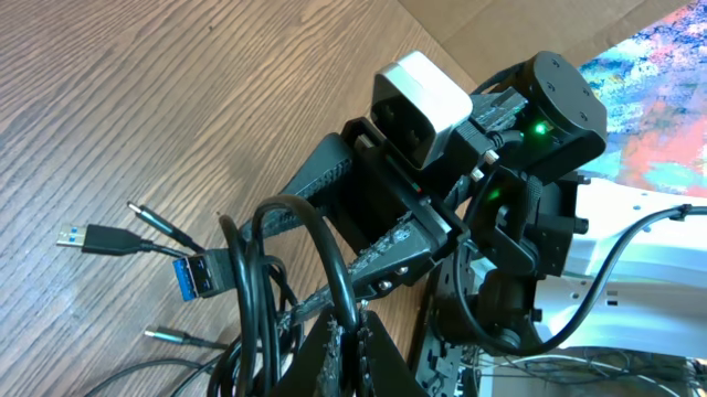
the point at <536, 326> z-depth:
355 millimeters.
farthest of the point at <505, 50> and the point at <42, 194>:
The point at <505, 50>.
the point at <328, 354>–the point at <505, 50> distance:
803 millimeters.
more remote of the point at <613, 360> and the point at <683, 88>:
The point at <613, 360>.
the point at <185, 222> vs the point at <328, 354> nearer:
The point at <328, 354>.
